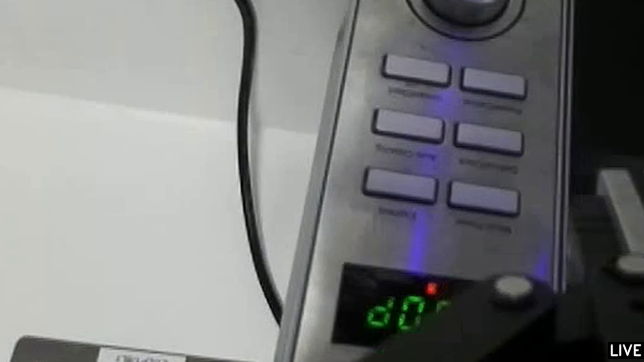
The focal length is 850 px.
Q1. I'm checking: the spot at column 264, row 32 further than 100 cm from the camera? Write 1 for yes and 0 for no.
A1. 0

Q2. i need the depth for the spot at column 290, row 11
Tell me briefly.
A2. Maybe 47.8 cm.

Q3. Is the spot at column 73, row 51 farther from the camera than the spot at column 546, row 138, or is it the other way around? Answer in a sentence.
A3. The spot at column 73, row 51 is farther.

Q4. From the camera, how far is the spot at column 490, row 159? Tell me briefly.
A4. Depth: 27.2 cm.

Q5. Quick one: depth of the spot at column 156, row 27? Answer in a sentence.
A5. The depth is 52.0 cm.

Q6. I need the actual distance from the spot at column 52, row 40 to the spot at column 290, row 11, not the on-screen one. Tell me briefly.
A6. roughly 16.3 cm

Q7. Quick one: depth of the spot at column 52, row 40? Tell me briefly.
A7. 55.3 cm.

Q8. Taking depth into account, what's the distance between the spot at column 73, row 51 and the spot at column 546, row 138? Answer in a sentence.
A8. I'd say 37.0 cm.

